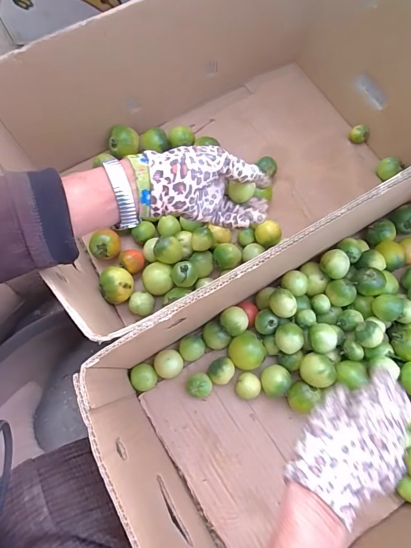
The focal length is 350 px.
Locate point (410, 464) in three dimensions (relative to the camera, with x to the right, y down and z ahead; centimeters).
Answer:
(25.0, 23.2, 42.3)

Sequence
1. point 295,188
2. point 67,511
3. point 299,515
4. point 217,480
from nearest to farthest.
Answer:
point 299,515 → point 67,511 → point 217,480 → point 295,188

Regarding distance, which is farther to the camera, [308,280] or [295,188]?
[295,188]

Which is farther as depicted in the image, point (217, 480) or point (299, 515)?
point (217, 480)

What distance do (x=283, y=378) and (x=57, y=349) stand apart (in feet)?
1.009

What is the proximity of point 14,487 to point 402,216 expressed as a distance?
0.611m

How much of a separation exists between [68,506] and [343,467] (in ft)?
0.878

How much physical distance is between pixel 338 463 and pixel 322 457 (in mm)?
13

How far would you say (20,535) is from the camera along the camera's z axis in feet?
1.066

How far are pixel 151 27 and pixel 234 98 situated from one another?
0.232 metres

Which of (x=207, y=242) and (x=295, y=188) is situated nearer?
(x=207, y=242)

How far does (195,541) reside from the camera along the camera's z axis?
38.4 cm

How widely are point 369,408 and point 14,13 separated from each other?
31.90 inches

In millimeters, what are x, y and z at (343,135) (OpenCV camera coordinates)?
(245, -246, 617)

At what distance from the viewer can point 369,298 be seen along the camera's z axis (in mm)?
485

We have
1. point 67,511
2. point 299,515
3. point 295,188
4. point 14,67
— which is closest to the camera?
point 299,515

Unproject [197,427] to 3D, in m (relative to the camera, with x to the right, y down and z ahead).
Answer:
(-0.011, 0.208, 0.472)

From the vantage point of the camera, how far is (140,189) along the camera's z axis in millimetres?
322

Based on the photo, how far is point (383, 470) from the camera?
27.4cm

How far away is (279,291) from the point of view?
46.4 cm

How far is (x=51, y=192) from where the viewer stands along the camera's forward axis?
294mm

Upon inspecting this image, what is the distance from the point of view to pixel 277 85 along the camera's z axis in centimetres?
61.5

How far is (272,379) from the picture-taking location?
1.525ft
